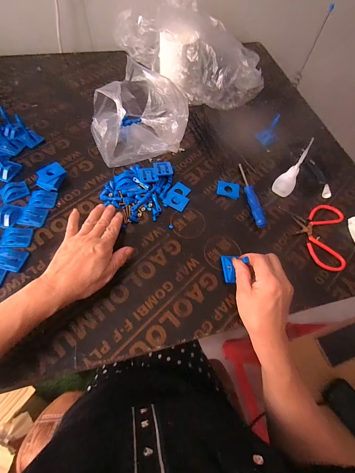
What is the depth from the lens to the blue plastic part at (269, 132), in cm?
50.5
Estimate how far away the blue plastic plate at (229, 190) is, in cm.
44.9
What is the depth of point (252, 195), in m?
0.43
